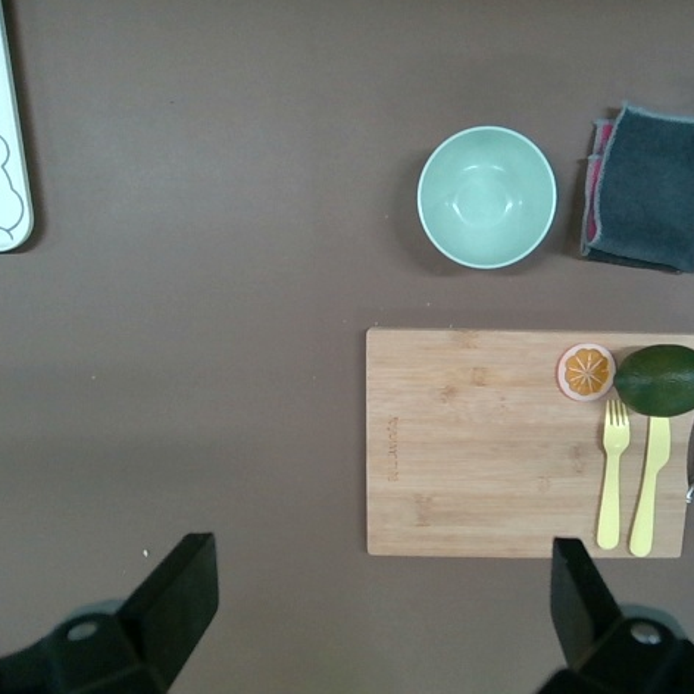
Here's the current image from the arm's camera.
**Question:** How far to the side of the end effector does the cutting board @ (487, 462) lie?
**Answer:** Roughly 76 millimeters to the right.

**Question:** How far in front of the tool tip does the cutting board @ (487, 462) sit along the gripper's axis, ignoring sideways offset?
**Answer:** 404 millimeters in the pointing direction.

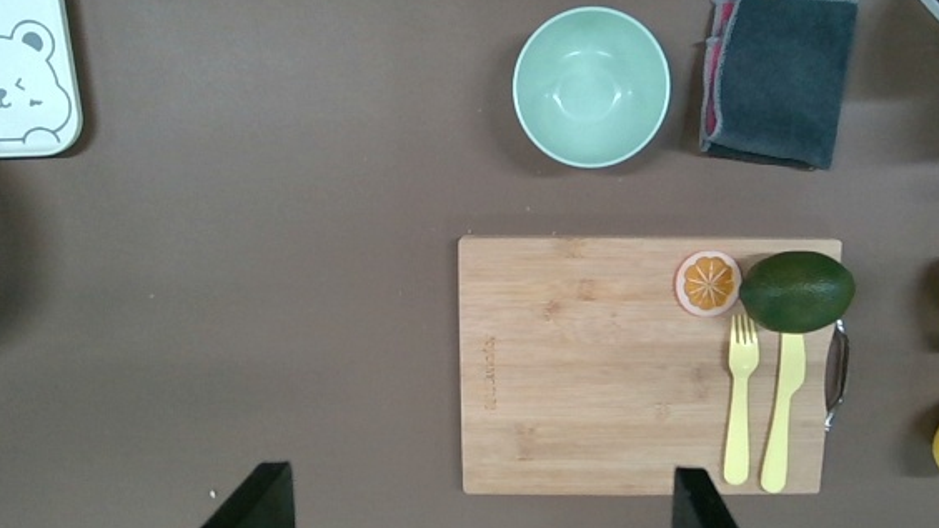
**Question:** How far to the side of the end effector does the cutting board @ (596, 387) lie?
**Answer:** Roughly 73 millimeters to the right.

**Question:** How far in front of the tool tip does the yellow fork @ (745, 357) sit along the gripper's axis, ignoring sideways offset?
**Answer:** 389 millimeters in the pointing direction.

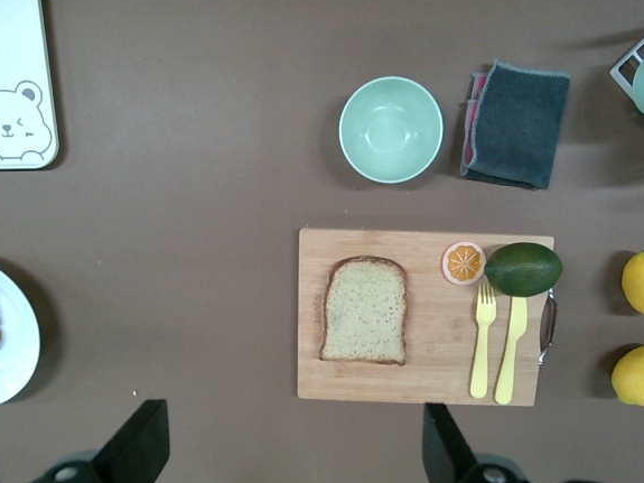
**Question:** How far to the side of the end effector does the small orange slice lie?
**Answer:** Roughly 190 millimeters to the right.

**Question:** How far in front of the tool tip does the small orange slice sit along the gripper's axis, ignoring sideways offset?
**Answer:** 400 millimeters in the pointing direction.

